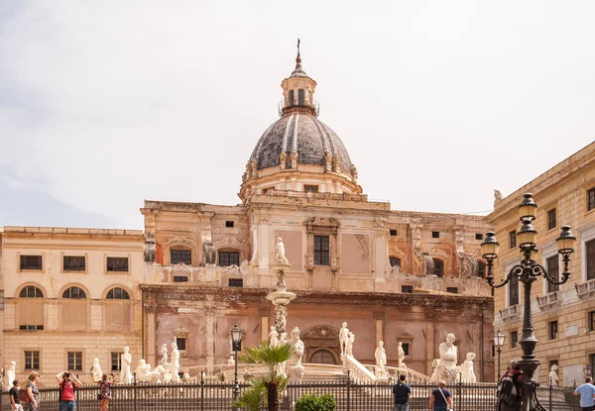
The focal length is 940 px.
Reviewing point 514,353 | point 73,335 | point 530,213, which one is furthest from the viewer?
point 73,335

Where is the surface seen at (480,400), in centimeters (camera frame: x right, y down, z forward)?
(490, 523, 2512)

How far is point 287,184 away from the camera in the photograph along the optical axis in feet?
186

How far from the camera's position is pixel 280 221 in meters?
51.6

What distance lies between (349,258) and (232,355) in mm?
8742

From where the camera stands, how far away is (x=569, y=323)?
3403 centimetres

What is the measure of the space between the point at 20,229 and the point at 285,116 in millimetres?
20167

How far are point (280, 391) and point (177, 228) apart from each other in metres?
33.6

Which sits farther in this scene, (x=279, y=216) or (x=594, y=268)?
(x=279, y=216)

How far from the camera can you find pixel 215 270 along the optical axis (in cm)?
5059

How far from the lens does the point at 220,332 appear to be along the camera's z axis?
4959 cm

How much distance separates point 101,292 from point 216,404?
82.5ft

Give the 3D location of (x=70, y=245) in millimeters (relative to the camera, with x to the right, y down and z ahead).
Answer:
(-11711, 2050, 48500)

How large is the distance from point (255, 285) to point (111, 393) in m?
25.3

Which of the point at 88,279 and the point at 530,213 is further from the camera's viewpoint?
the point at 88,279

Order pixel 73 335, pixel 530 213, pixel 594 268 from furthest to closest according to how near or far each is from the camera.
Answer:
pixel 73 335 → pixel 594 268 → pixel 530 213

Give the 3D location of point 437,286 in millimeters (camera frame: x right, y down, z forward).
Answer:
(7929, 4595, 53031)

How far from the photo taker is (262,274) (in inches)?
1993

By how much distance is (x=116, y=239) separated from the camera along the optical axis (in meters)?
49.0

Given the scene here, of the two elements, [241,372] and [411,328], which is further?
[411,328]

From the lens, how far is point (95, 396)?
2705cm

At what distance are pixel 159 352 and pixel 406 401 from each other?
29.4m

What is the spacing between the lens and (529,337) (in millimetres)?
17281
